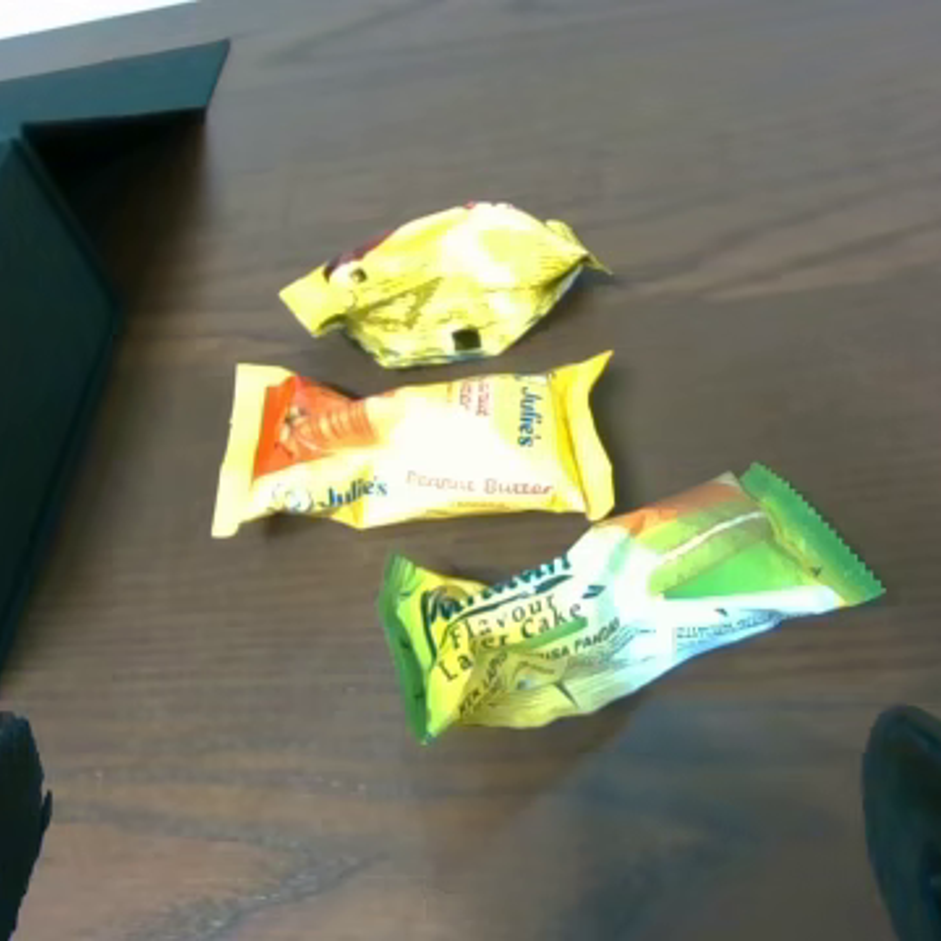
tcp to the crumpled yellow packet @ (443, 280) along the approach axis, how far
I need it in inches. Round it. 9
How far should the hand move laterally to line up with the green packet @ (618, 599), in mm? right by 43
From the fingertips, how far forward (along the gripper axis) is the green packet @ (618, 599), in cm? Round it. 10
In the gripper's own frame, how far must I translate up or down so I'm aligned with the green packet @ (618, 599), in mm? down by 44
